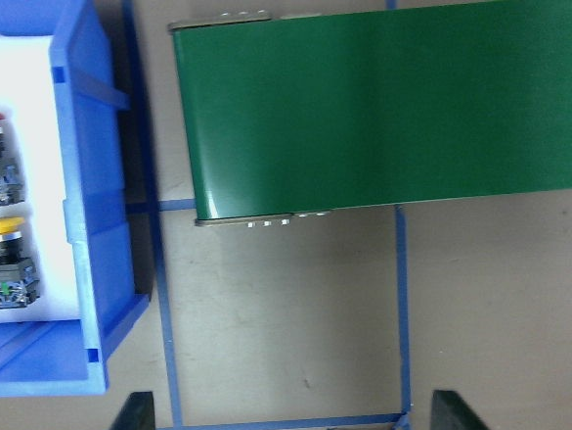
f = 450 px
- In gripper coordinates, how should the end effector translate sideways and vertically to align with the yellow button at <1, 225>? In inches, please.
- Move the gripper 9.2 inches left and 1.6 inches up.
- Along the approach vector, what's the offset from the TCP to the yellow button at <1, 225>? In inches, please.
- Still 9.0 inches.
